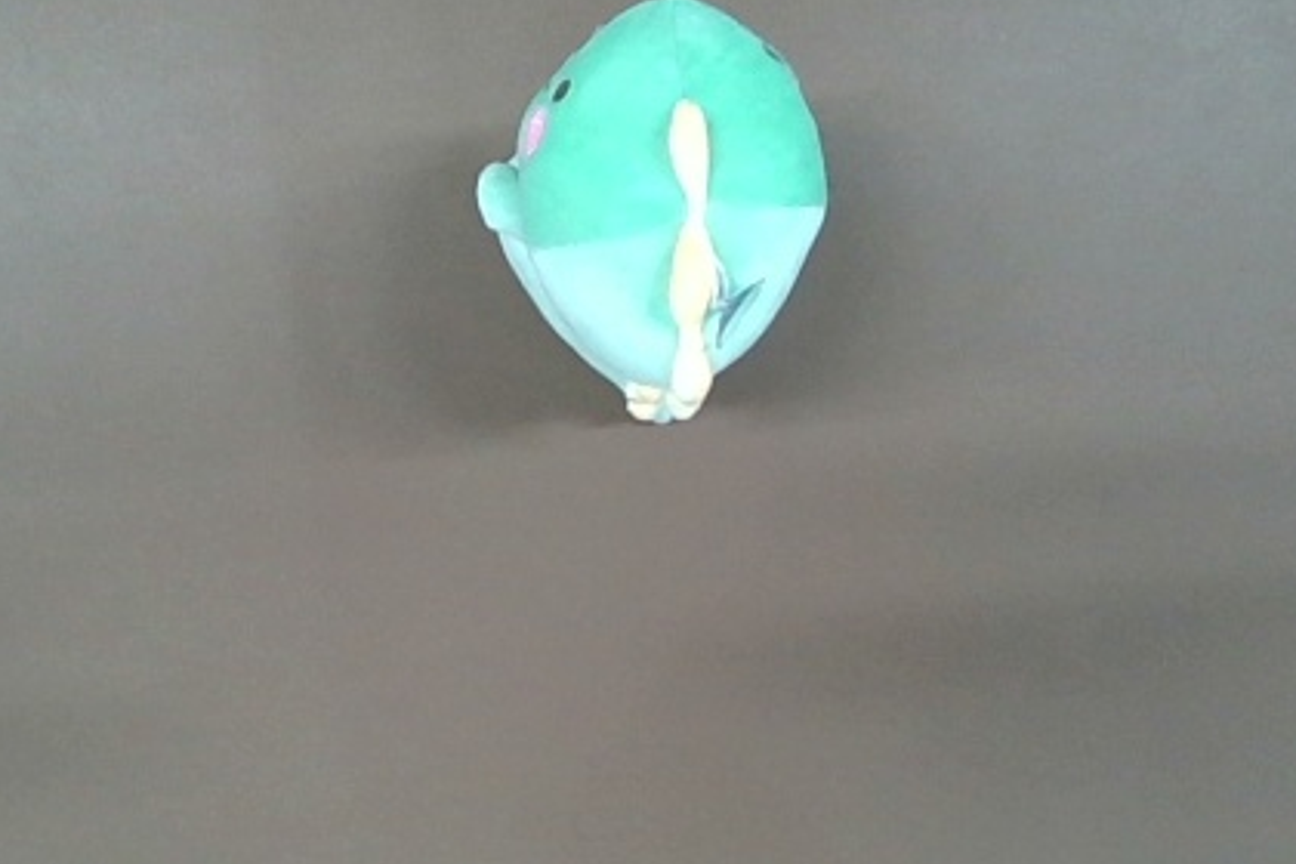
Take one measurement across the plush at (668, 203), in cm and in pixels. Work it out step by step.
Physical size ~ 10.6 cm
Endpoints: (539, 96), (786, 301)
Size in pixels = sqrt((786 - 539)**2 + (301 - 96)**2) = 321 px
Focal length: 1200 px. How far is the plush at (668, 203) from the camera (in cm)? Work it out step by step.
Depth = focal length * physical size / size in pixels = 1200 * 10.6 / 321 = 39.6 cm
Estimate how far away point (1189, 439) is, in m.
0.562
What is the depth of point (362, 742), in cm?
59.4
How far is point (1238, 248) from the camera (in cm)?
54.5
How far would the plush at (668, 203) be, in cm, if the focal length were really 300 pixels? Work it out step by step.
Depth = focal length * physical size / size in pixels = 300 * 10.6 / 321 = 9.9 cm
